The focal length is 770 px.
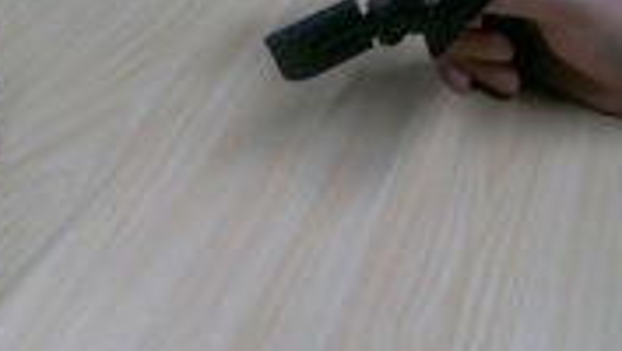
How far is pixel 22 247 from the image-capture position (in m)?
0.280

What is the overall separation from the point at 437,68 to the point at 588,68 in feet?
0.248

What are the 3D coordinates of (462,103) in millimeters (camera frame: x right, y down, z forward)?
(73, -35, 384)

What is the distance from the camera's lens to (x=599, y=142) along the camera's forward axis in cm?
36.6

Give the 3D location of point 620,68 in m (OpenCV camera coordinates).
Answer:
(0.138, -0.048, 0.360)

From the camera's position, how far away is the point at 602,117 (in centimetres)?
38.4

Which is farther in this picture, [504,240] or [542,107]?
[542,107]

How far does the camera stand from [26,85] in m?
0.367

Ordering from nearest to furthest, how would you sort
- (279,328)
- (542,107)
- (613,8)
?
1. (279,328)
2. (613,8)
3. (542,107)

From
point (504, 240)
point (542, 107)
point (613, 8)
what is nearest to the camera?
point (504, 240)

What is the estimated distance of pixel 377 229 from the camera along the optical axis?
0.304m

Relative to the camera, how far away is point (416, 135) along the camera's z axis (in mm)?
360

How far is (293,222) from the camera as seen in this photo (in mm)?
304

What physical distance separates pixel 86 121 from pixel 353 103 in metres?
0.128

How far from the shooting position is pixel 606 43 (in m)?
0.352

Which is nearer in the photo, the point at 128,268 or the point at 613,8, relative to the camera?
the point at 128,268

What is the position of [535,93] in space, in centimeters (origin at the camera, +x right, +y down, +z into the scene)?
(11.2, -4.1, 39.7)

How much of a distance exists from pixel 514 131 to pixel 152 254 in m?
0.183

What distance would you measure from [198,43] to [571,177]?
0.200m

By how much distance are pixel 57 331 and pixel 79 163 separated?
95 millimetres

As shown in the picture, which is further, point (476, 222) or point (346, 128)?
point (346, 128)

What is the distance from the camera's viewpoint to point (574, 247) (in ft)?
1.006

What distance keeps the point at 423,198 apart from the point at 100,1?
0.778 ft
